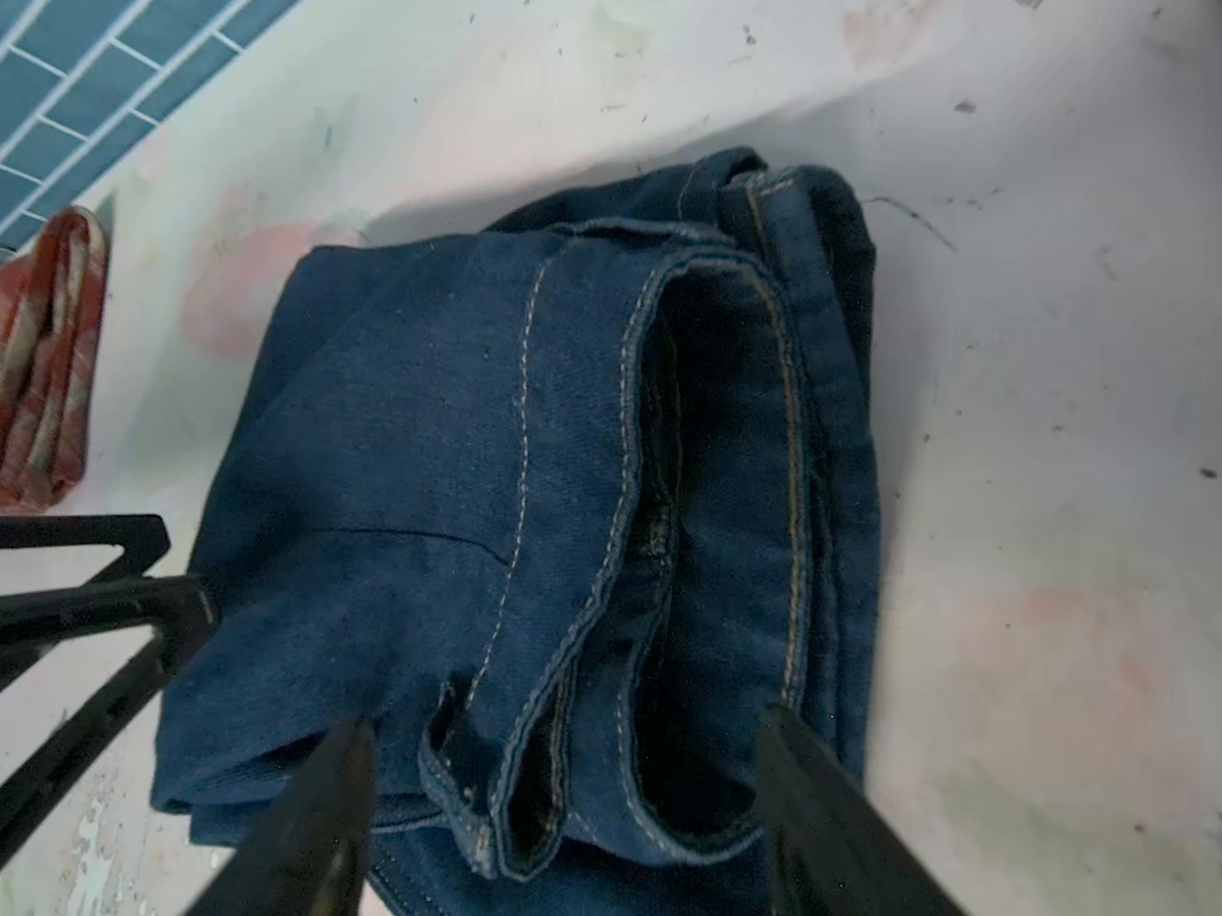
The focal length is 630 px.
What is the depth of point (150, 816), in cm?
32.7
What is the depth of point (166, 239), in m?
0.458
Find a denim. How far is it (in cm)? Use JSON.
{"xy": [537, 542], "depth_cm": 15.7}
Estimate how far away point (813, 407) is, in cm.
15.8
